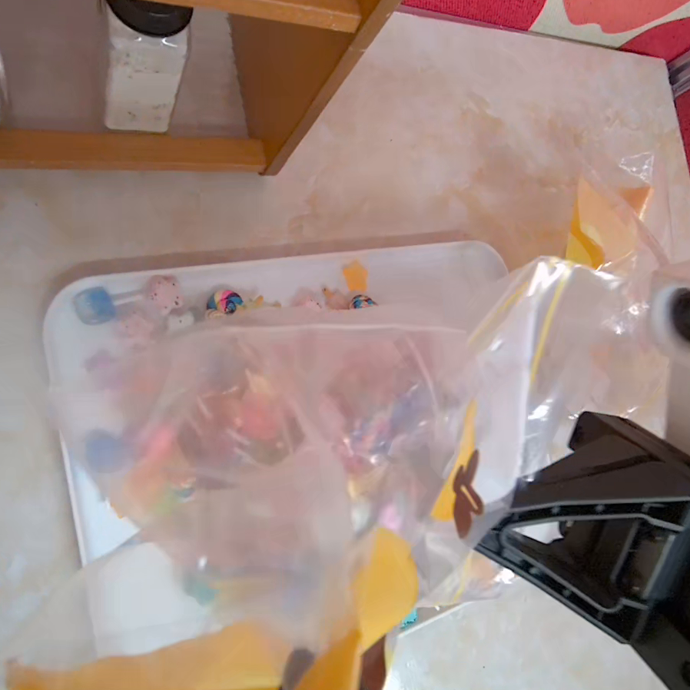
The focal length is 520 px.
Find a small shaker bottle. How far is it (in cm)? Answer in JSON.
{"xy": [147, 26], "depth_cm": 24.6}
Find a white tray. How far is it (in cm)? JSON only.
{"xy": [439, 273], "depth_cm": 44.2}
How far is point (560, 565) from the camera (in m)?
0.186
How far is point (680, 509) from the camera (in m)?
0.173
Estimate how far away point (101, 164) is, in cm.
32.4
